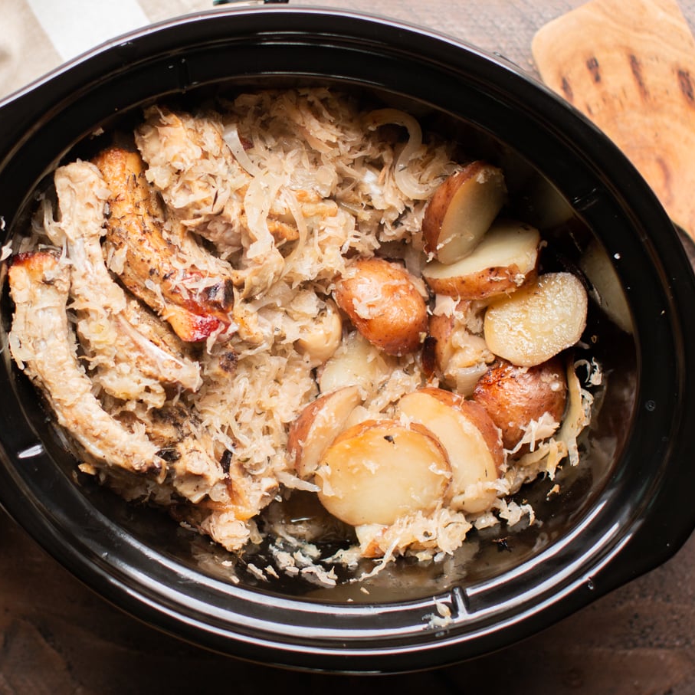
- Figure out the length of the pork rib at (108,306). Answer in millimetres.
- around 119 millimetres
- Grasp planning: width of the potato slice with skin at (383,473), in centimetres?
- around 5.1 centimetres
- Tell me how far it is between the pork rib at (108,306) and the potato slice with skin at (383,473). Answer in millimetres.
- around 155 millimetres
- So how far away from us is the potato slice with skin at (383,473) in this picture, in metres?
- around 0.516 metres
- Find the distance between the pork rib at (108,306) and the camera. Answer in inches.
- around 19.3 inches
